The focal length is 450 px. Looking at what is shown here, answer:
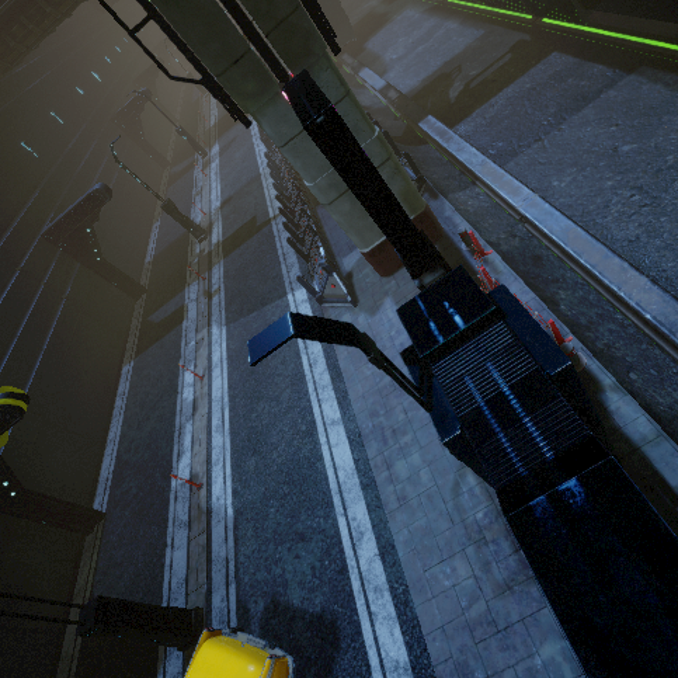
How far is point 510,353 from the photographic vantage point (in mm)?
5217

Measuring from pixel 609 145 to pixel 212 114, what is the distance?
3521 cm

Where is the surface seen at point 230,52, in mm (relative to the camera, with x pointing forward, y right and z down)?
(8496, -2067, -5543)

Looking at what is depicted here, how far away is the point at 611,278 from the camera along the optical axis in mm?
9099

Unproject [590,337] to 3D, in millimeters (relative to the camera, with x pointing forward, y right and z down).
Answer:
(8902, 5203, -43)

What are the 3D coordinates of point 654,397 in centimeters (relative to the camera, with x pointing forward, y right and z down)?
(771, 568, 105)

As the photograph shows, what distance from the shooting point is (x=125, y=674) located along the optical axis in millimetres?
10916

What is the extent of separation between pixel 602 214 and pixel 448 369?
8.43 m

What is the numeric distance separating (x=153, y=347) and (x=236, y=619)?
1230cm

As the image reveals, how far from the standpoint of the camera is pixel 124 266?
24.8m

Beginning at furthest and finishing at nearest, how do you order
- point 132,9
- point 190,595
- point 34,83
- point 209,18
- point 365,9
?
1. point 132,9
2. point 365,9
3. point 34,83
4. point 190,595
5. point 209,18

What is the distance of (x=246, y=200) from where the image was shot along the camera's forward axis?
22.8m

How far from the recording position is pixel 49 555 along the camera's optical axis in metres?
13.8

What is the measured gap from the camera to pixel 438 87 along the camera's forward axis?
65.2 ft

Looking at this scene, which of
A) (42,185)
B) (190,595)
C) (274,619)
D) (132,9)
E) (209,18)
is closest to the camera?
(209,18)

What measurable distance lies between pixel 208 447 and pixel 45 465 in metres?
5.64

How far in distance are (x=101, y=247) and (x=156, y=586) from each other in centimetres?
1773

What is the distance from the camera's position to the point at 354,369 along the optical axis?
1173 centimetres

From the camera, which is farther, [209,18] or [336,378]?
[336,378]

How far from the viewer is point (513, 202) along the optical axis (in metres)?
12.0

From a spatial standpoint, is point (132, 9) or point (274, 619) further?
point (132, 9)

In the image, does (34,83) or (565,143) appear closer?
(565,143)

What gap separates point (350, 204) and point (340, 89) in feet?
8.73
